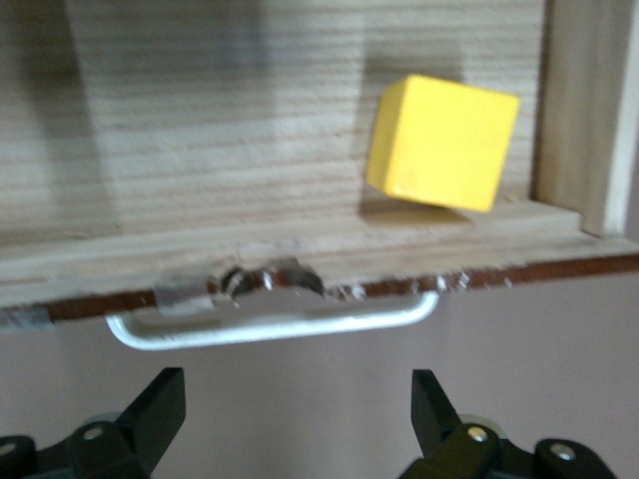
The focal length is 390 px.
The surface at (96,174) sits 198 millimeters from the camera.
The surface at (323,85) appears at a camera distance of 197 millimeters.
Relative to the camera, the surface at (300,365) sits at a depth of 363 millimeters.
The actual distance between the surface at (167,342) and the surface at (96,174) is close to 94 millimeters.
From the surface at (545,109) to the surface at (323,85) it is 121 millimeters.
